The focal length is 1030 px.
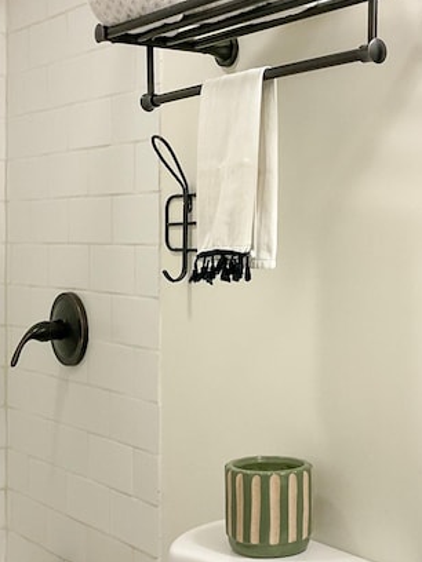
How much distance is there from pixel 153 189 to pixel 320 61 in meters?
0.77

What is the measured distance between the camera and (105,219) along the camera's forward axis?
7.68 ft

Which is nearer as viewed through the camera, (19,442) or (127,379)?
(127,379)

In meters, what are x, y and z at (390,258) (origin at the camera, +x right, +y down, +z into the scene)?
(0.28, -0.03, 1.57)

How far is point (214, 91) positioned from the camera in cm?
164

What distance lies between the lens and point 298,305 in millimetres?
1762

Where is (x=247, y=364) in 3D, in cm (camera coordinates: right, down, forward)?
(7, 15, 189)

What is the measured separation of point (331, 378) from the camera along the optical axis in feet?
5.53

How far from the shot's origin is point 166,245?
6.95 ft

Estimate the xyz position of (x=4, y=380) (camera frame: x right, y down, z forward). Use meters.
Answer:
(-0.55, 0.27, 2.81)

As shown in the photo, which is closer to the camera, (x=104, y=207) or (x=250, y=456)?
(x=250, y=456)

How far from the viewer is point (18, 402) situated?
9.01 ft

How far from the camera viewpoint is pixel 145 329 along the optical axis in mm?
2195

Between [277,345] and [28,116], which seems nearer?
[277,345]

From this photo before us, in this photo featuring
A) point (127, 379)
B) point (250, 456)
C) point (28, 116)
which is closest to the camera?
point (250, 456)

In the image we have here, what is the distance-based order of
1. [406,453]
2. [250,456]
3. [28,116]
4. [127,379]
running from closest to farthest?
[406,453] → [250,456] → [127,379] → [28,116]

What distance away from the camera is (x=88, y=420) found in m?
2.40

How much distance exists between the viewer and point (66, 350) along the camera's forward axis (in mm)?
2470

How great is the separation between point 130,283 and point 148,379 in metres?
0.22

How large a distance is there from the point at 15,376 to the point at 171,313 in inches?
31.5

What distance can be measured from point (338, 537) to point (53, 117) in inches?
53.4

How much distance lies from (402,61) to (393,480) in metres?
0.64

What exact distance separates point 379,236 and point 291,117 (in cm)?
31
